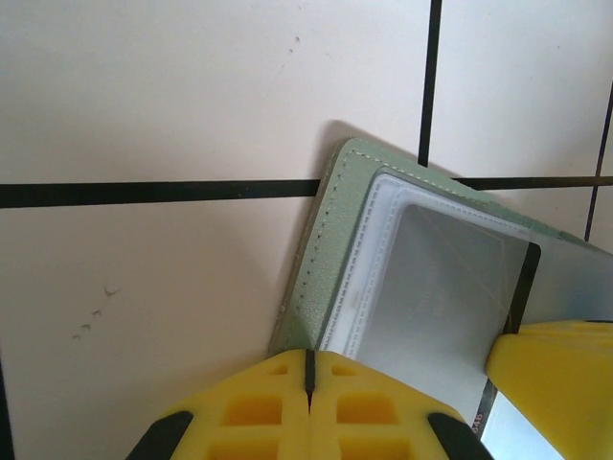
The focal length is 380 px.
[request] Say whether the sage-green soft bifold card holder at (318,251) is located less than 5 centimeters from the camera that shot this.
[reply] no
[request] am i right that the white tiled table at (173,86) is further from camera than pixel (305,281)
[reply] no
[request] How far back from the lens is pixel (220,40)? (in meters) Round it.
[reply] 0.07 meters
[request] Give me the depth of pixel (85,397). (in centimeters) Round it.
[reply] 7 centimeters
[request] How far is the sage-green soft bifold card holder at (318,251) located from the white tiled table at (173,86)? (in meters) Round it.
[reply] 0.05 meters
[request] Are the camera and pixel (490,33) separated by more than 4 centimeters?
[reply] yes
